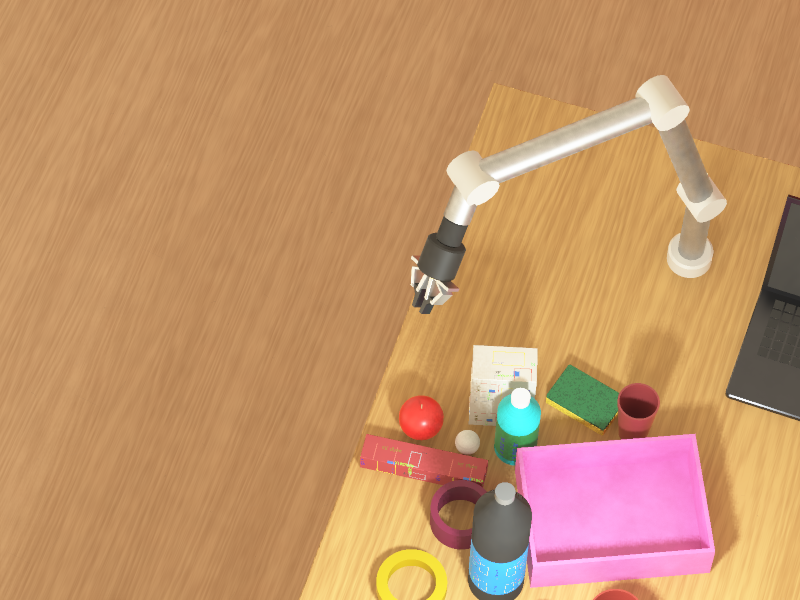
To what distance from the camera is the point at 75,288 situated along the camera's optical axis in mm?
5675

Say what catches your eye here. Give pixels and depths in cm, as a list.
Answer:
- sponge (584,399): 458.8 cm
- bin (615,510): 451.2 cm

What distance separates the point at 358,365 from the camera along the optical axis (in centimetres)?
559.6

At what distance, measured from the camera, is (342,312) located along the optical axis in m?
5.656

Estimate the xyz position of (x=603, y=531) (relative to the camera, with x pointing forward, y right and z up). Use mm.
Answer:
(4493, 322, -366)

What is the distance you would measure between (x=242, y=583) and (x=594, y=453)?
3.547 feet

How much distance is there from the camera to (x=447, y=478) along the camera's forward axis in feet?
14.791

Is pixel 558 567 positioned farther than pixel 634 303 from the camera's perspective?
No

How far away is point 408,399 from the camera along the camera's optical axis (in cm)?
455.5

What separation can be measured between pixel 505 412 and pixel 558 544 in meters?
0.228

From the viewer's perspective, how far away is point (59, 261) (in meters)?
5.706

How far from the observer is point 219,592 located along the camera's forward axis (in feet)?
17.541

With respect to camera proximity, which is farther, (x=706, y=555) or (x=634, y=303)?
(x=634, y=303)

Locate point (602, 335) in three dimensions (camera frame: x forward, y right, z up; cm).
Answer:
(467.6, 33.3, -5.8)

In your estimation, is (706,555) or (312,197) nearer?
(706,555)

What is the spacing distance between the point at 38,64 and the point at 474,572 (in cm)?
201.8

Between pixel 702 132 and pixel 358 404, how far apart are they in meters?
0.957

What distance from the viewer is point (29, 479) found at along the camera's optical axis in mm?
5460
